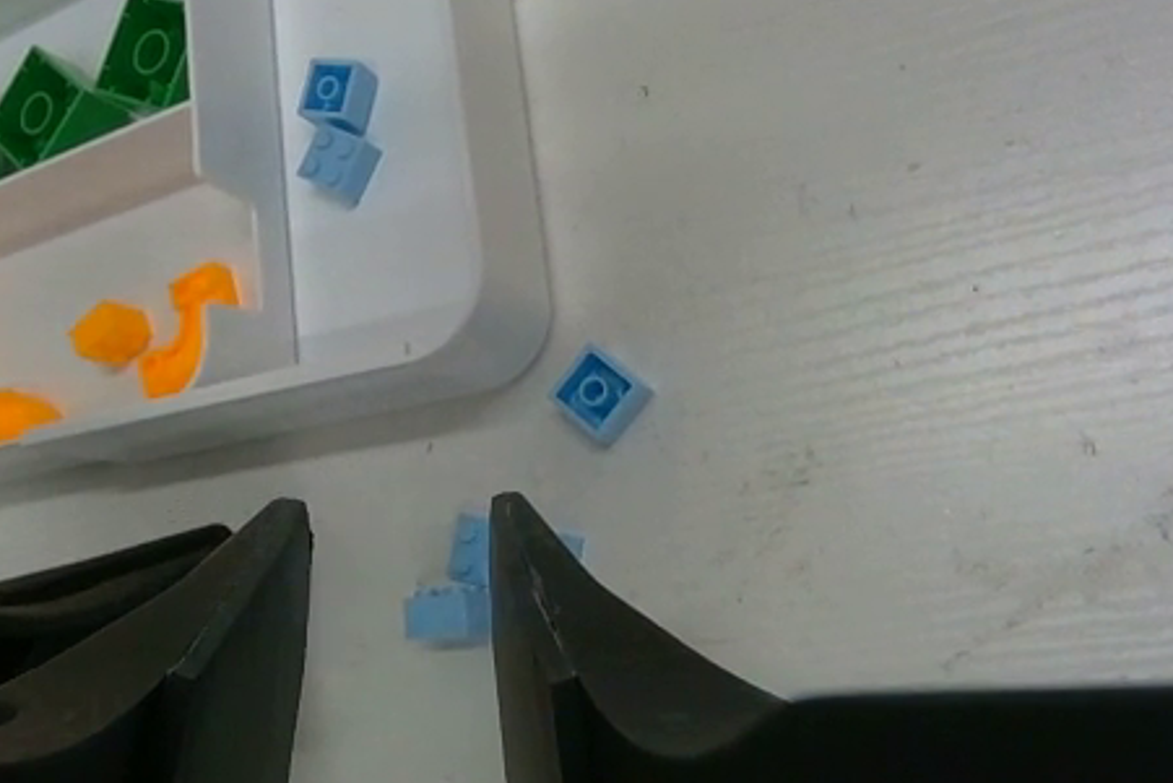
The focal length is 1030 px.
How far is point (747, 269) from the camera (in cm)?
22.7
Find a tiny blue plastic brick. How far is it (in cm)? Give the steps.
Position in the image: (339, 92)
Endpoints: (305, 85), (373, 102)
Apparent span = sqrt((373 - 305)^2 + (102 - 85)^2) = 70 px
True span ≈ 2.0 cm
Distance = focal length * true span / apparent span = 1030 * 2.0 / 70 = 29.4 cm
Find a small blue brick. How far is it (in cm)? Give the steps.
Position in the image: (599, 396)
Endpoints: (568, 372), (630, 420)
Apparent span = sqrt((630 - 568)^2 + (420 - 372)^2) = 78 px
True span ≈ 1.8 cm
Distance = focal length * true span / apparent span = 1030 * 1.8 / 78 = 23.8 cm
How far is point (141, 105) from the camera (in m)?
0.28
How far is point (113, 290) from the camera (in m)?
0.31
